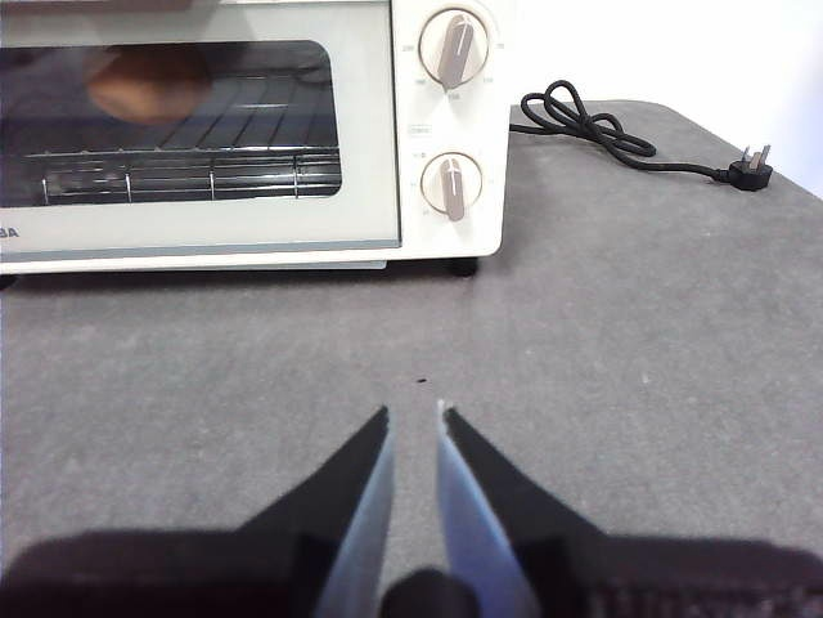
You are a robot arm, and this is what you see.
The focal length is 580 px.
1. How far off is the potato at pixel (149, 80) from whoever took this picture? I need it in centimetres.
31.4 cm
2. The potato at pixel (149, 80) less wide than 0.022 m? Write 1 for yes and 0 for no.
0
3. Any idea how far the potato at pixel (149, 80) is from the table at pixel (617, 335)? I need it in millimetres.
304 mm
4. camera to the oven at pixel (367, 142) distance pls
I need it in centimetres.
33.8 cm
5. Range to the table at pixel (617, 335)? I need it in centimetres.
35.5 cm
